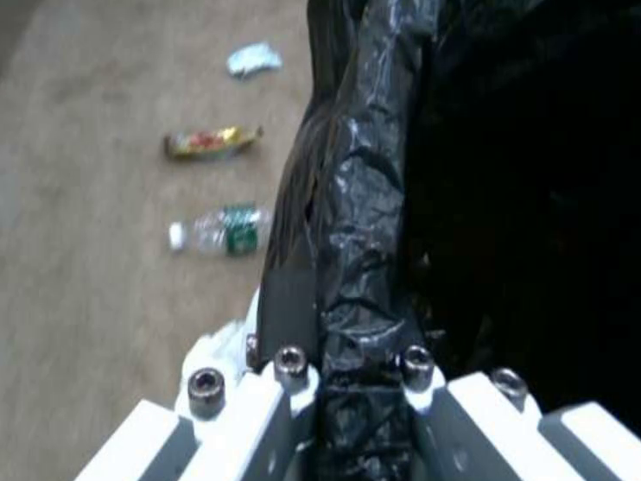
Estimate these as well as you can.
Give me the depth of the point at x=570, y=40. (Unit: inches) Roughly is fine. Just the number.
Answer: 8
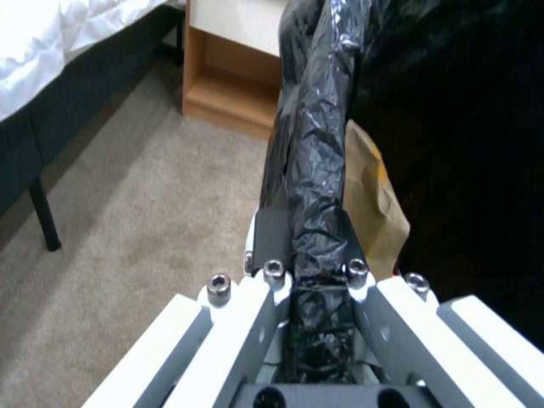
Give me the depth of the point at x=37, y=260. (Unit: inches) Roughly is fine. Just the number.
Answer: 24
